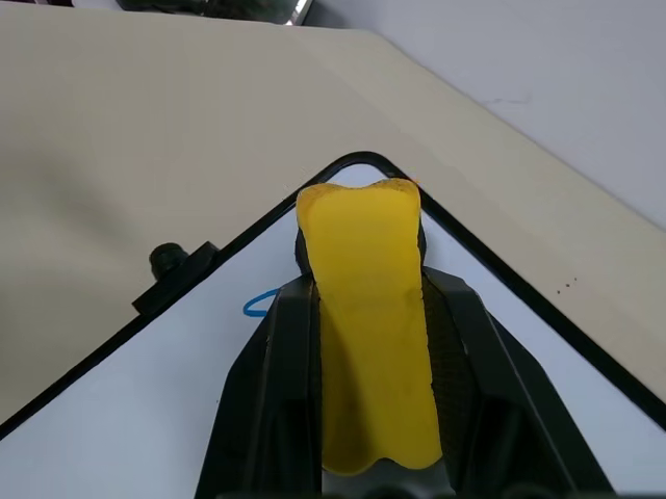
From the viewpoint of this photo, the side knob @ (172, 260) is 14 centimeters away.
